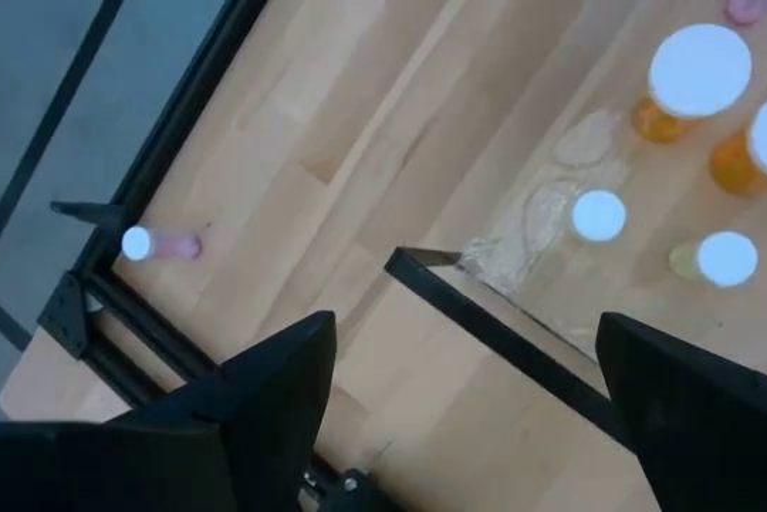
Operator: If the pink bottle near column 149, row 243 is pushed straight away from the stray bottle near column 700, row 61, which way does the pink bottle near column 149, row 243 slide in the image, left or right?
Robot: Left.
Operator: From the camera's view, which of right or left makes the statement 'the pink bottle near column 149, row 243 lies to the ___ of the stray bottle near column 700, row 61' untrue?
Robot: Right.
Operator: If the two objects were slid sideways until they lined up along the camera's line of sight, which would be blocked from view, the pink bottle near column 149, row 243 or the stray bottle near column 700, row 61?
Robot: The pink bottle.
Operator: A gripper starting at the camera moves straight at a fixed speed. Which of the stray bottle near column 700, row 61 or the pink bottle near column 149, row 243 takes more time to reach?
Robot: The pink bottle.
